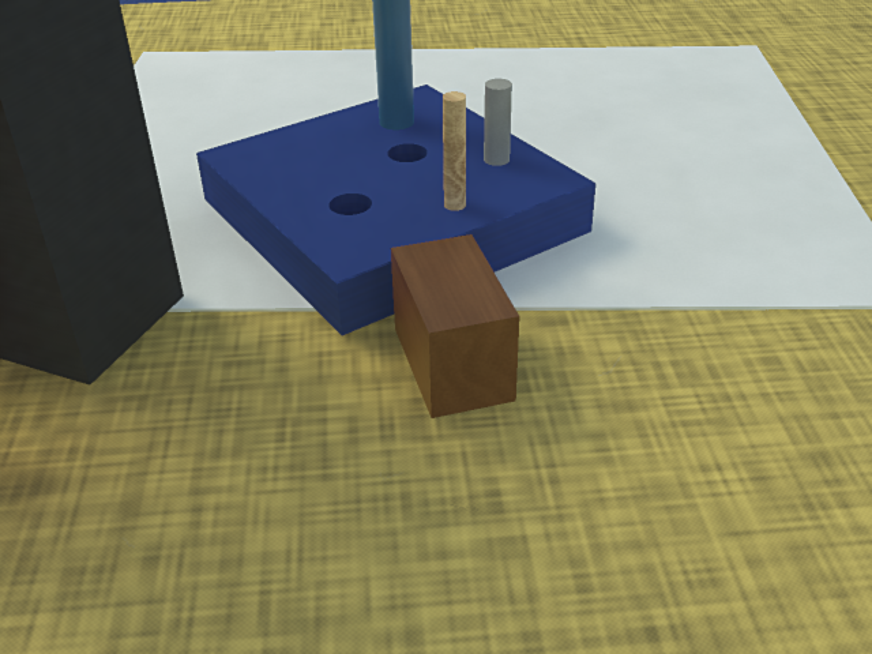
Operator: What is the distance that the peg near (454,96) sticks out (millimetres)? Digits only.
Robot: 44
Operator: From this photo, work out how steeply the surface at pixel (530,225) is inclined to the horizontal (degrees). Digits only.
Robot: 90
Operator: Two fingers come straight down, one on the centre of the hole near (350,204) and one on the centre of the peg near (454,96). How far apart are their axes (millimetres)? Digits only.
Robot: 40
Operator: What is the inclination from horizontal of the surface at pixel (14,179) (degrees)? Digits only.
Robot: 90
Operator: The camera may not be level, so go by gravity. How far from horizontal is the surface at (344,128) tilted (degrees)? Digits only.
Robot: 0
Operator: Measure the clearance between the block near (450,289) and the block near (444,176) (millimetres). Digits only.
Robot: 6
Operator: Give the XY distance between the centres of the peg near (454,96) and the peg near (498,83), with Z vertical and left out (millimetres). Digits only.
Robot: 40
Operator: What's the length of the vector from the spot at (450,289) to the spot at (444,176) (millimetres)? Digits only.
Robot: 69
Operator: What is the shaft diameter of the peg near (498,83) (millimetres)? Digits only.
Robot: 11
